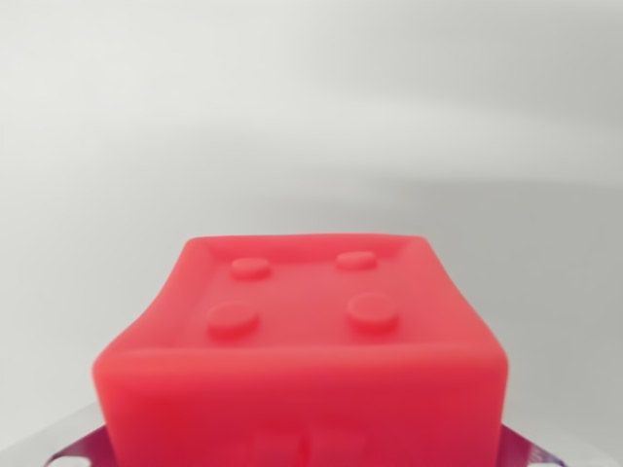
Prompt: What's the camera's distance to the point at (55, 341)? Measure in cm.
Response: Around 20.6 centimeters

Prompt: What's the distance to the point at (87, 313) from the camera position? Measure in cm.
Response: Around 20.3 centimeters

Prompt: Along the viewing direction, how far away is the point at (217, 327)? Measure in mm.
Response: Around 73 millimeters

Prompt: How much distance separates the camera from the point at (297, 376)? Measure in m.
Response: Around 0.068 meters

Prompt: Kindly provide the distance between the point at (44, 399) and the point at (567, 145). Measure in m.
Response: Around 0.237 meters

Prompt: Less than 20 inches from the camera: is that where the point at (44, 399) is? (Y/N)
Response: Y

